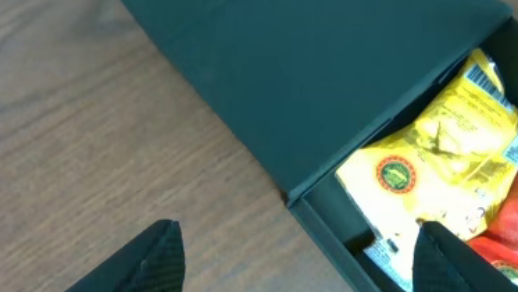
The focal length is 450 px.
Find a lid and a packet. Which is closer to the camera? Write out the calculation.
Lid: at (308, 25), depth ≈ 33.9 cm
Packet: at (435, 173), depth ≈ 30.4 cm
Comparison: 30.4 < 33.9
Answer: packet
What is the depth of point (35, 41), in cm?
36.6
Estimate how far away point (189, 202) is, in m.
0.336
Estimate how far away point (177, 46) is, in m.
0.357
